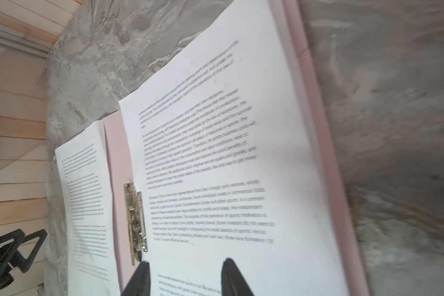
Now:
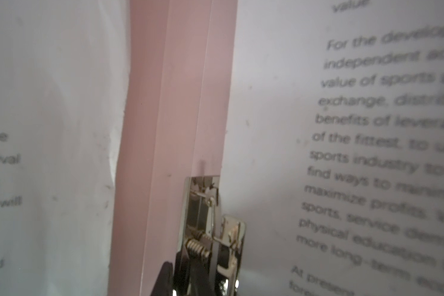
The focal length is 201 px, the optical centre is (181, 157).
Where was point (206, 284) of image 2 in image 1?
on the gripper
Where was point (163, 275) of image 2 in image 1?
on the gripper
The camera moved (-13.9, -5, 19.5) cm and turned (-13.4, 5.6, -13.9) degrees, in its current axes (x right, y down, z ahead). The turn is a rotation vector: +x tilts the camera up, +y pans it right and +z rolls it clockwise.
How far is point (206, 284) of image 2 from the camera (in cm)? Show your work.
Match in image 1: it moves with the camera, so can't triangulate
Depth ≈ 7.6 cm
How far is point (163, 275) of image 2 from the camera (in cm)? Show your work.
Match in image 1: it moves with the camera, so can't triangulate
Depth ≈ 8.2 cm
